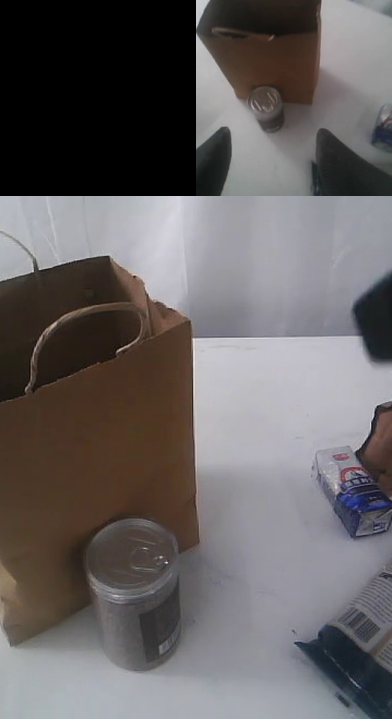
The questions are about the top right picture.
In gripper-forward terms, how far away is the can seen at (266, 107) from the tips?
Approx. 271 millimeters
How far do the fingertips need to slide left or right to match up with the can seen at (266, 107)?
Left by 10 millimeters
